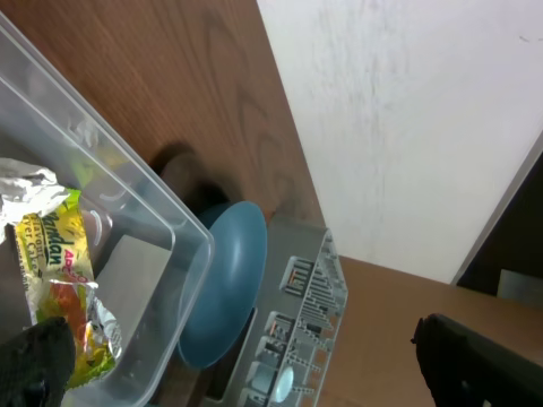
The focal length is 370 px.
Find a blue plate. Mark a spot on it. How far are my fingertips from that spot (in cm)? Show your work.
Where the fingertips would meet: pixel (238, 334), depth ≈ 9.5 cm
Blue plate: pixel (223, 283), depth ≈ 51.1 cm
Ahead = object depth - fingertip depth = 51.1 - 9.5 = 41.6 cm
Right of the fingertips ≈ -2.6 cm
Down from the fingertips ≈ 7.6 cm
Distance = sqrt(ahead^2 + right^2 + down^2) = sqrt(41.6^2 + (-2.6)^2 + 7.6^2) = 42.4 cm
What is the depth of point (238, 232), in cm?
49.6
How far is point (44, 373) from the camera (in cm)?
8.2
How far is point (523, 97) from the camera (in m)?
0.445
